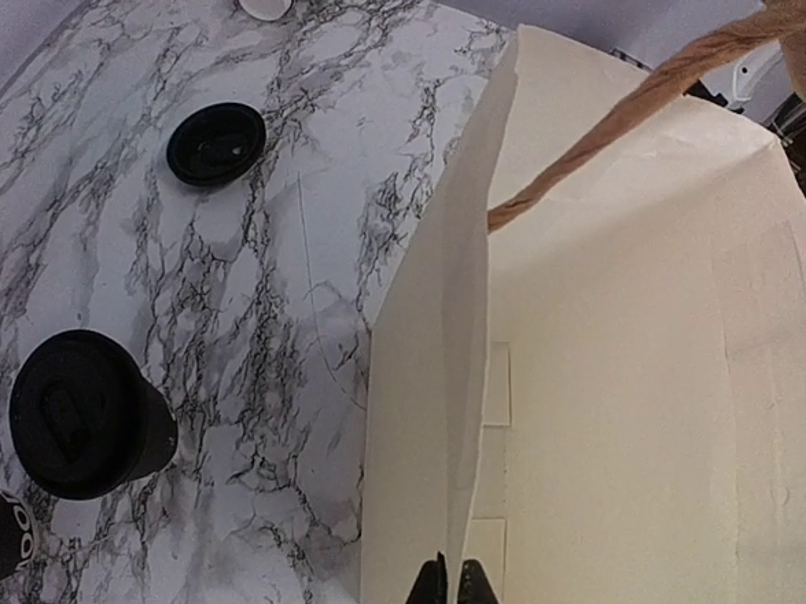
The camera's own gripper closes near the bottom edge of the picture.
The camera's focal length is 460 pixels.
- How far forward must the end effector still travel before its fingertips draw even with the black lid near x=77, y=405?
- Around 8.3cm
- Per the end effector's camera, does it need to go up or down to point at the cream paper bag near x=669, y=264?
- Up
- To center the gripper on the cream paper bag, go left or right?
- Right
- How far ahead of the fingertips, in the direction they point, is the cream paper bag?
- Around 18.8cm
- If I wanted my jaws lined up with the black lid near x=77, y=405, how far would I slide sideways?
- Left: 18.2cm
